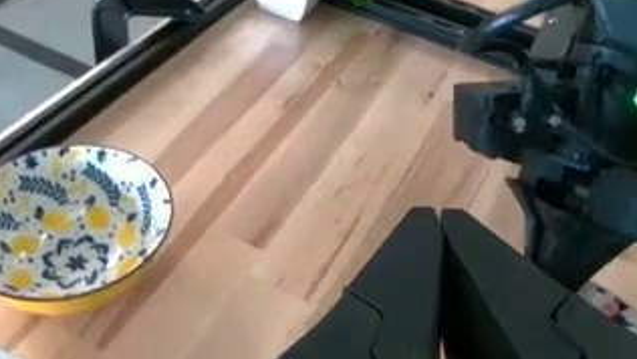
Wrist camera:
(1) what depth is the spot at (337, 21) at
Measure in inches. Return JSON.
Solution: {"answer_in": 27.4}
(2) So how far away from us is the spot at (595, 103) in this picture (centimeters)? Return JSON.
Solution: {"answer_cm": 32.4}
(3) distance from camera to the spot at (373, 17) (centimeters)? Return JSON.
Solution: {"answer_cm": 70.2}
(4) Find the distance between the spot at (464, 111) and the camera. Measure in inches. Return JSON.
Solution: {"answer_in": 13.7}
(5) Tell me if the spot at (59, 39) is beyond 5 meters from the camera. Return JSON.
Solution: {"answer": false}
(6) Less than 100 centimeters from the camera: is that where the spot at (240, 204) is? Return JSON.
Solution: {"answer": true}
